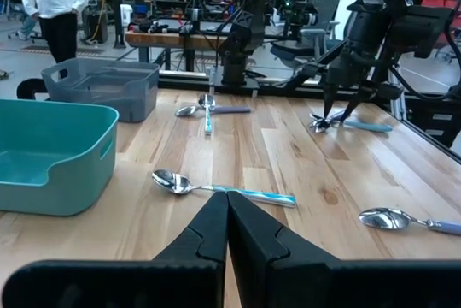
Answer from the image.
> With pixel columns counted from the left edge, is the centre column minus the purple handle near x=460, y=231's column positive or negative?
negative
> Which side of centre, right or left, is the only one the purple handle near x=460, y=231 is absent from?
left
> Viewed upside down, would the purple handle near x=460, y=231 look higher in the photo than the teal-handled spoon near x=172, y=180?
yes
